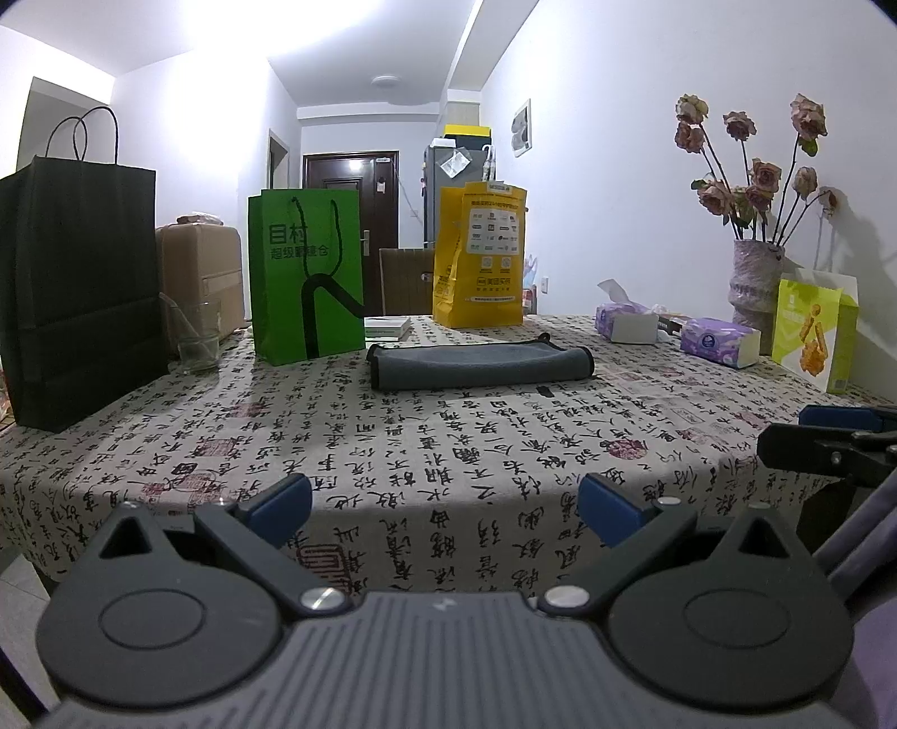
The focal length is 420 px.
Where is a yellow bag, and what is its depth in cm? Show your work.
Pixel: (477, 287)
Edge pixels: (434, 254), (523, 256)
Span in pixels = √((523 − 434)² + (256 − 254)²) = 89 px
Physical span ≈ 19.5 cm
Distance = focal length × physical span / span in pixels = 420 × 19.5 / 89 = 92.0 cm
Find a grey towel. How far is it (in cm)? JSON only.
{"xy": [505, 363], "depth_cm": 52.2}
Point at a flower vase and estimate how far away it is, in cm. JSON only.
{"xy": [758, 262], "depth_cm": 65.6}
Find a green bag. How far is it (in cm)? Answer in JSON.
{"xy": [306, 289], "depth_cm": 61.2}
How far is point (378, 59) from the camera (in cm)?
297.8
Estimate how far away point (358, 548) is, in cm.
27.4
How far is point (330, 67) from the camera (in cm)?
304.0
